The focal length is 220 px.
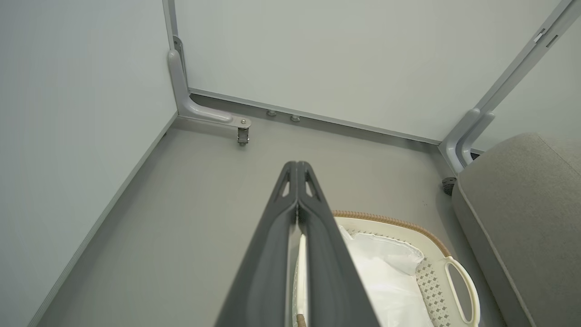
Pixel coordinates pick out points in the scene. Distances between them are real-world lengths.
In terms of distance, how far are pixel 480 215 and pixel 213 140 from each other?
748 mm

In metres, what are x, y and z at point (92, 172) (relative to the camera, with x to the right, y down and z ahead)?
(-0.326, 0.027, 0.355)

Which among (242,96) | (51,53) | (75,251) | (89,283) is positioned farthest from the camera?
(242,96)

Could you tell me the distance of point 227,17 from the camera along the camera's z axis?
56.4 cm

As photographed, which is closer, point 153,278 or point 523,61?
point 153,278

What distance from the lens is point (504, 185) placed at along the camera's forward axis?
0.49m

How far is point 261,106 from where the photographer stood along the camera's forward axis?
74.8 cm

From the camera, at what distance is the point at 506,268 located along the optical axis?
1.463 ft

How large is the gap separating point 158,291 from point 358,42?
731mm

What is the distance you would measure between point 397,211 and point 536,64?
58.9cm

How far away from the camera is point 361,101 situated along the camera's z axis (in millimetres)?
717

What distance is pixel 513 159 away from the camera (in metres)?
0.49

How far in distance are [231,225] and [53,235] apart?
303 mm

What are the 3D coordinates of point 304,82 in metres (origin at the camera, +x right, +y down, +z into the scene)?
(0.043, -0.227, 0.680)

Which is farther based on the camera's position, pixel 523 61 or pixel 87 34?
pixel 523 61

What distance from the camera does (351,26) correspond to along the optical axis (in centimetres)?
56.6

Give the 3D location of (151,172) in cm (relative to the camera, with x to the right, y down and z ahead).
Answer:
(-36.0, 4.2, 57.0)

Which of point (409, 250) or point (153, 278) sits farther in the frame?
point (409, 250)

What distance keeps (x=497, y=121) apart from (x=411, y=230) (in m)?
0.63

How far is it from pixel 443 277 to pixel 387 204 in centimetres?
26.5

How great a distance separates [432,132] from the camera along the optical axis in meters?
0.79

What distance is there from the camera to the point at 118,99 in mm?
381

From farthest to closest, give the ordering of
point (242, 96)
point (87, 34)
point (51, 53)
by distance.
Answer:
1. point (242, 96)
2. point (87, 34)
3. point (51, 53)
